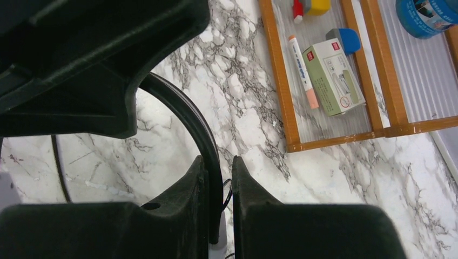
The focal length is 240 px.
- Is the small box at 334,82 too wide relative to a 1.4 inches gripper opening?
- yes
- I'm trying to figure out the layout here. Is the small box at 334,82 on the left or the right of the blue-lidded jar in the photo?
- left
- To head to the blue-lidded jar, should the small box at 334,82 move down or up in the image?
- up
